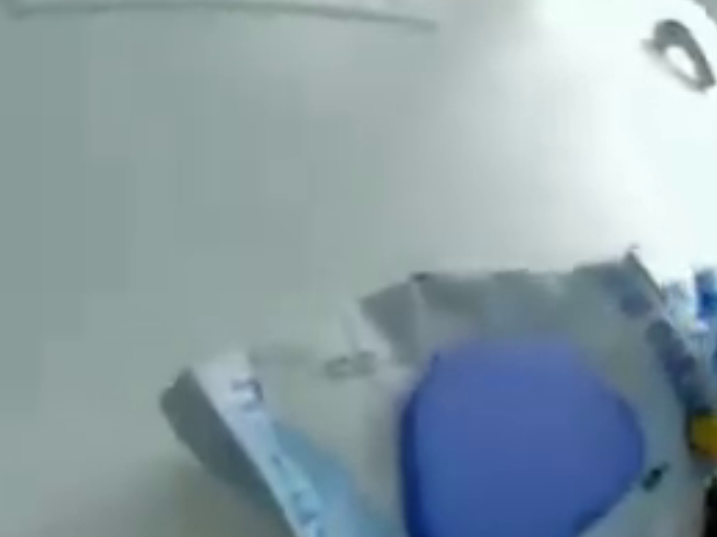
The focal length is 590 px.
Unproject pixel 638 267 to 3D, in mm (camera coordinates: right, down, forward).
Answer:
(120, -4, 233)

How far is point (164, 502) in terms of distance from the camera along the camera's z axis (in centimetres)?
14.9

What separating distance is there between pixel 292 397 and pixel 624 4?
949 millimetres

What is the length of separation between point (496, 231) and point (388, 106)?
89 millimetres

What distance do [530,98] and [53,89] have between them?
12.18 inches

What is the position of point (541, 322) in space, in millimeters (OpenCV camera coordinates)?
(63, 17, 196)

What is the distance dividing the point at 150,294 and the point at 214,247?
3.2 centimetres

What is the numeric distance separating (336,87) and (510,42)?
22.3 cm

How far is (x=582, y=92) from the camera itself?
0.46 metres

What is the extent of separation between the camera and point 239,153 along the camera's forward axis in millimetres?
242

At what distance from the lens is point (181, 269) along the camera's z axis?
0.20 m

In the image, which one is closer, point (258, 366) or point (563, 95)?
point (258, 366)

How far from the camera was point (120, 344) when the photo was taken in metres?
0.17

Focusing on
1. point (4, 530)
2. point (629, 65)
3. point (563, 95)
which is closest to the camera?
point (4, 530)

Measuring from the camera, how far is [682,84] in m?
0.68

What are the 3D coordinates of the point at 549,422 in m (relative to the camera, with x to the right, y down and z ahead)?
(0.060, 0.046, 0.172)

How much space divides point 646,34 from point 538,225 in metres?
0.66

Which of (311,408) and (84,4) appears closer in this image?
(311,408)

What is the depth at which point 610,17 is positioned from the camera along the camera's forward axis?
70.0 centimetres

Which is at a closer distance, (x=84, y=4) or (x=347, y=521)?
(x=347, y=521)

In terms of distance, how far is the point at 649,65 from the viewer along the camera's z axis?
0.65 meters

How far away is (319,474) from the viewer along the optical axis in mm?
131

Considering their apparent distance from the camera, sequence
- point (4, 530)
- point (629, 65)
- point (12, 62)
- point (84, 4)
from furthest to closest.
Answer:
point (629, 65)
point (84, 4)
point (12, 62)
point (4, 530)
